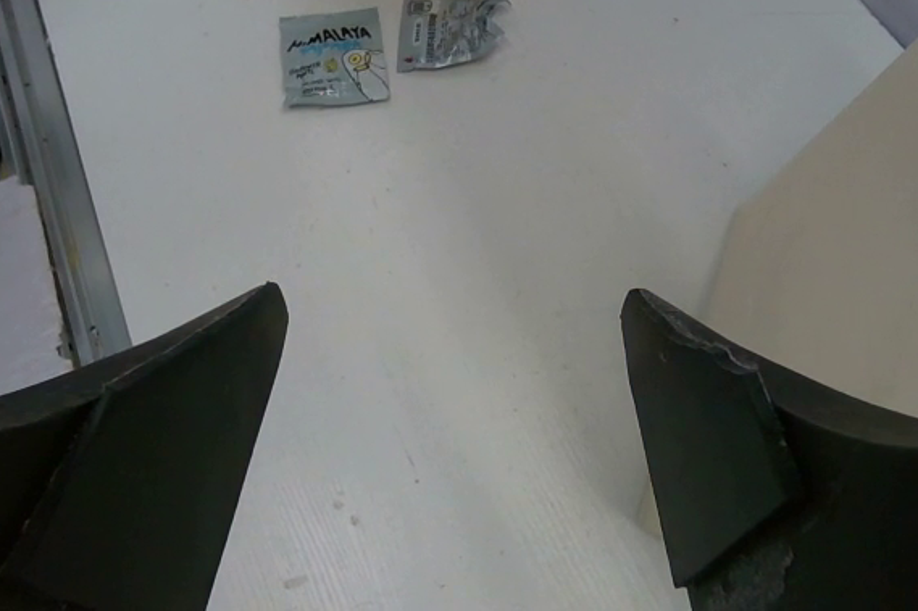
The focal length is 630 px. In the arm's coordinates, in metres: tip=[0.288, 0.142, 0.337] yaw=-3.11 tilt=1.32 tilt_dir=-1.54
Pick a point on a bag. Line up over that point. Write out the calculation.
Bag: at (867, 274)
Where the gripper would land: (462, 449)
Error right in the picture ~ 0.164 m
Error up in the picture ~ 0.045 m
Picture right, in the arm's axes = (cos(yaw), sin(yaw)) = (cos(-3.11), sin(-3.11)) = (-1.000, -0.032)
Picture up, in the arm's axes = (-sin(yaw), cos(yaw)) = (0.032, -1.000)
Move = error right * picture right + error up * picture up = 0.164 * (-1.000, -0.032) + 0.045 * (0.032, -1.000) = (-0.163, -0.050) m
Goal = tip + move = (0.288, 0.142) + (-0.163, -0.050) = (0.125, 0.092) m
Distance to move = sqrt((-0.163)**2 + (-0.050)**2) = 0.170 m
Lined up before the move (within 0.02 m)? 0.170 >= 0.02, so no
